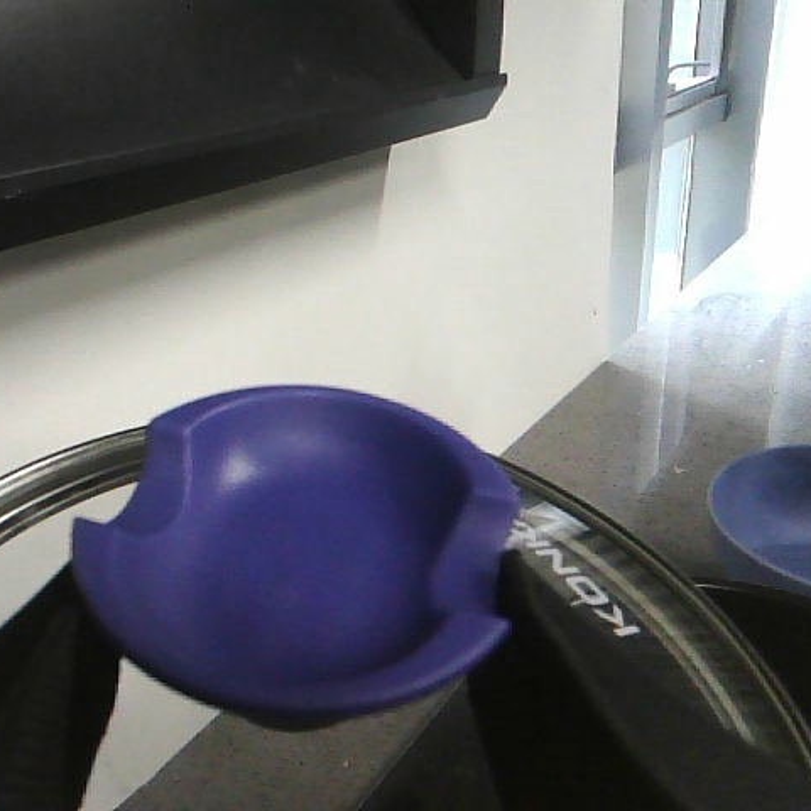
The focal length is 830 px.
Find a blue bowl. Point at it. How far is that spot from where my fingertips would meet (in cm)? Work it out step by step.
Where the fingertips would meet: pixel (300, 608), depth ≈ 11.6 cm
Blue bowl: pixel (293, 570), depth ≈ 11.2 cm
Forward = object depth − fingertip depth = 11.2 − 11.6 = -0.4 cm
Right of the fingertips ≈ -0.1 cm
Down from the fingertips ≈ -0.6 cm
Straight-line distance = √(forward² + right² + down²) = √((-0.4)² + (-0.1)² + (-0.6)²) = 0.7 cm
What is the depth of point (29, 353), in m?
0.331
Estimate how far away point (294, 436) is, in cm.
12.9
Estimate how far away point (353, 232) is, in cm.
48.6
